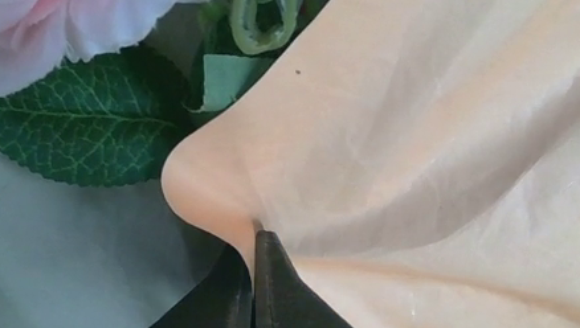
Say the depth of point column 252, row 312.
About 9.5 centimetres.
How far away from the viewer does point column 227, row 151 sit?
Around 13.6 centimetres.
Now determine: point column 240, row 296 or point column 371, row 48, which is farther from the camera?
Point column 371, row 48, by depth.
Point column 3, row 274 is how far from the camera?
About 12.6 centimetres from the camera.
